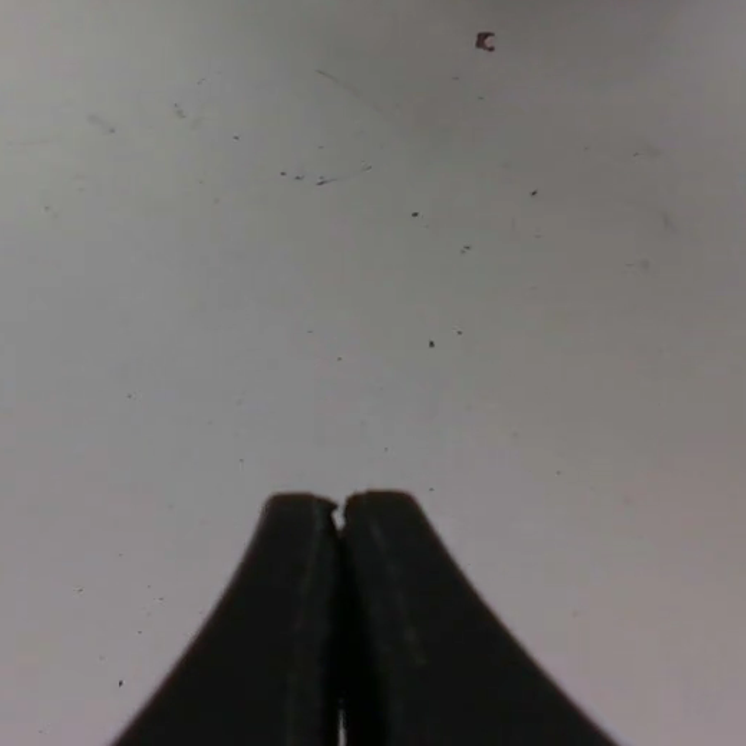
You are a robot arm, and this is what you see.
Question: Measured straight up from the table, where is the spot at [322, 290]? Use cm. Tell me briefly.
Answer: Its height is 0.0 centimeters.

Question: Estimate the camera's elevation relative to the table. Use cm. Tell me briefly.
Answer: The camera is at 41.3 centimeters.

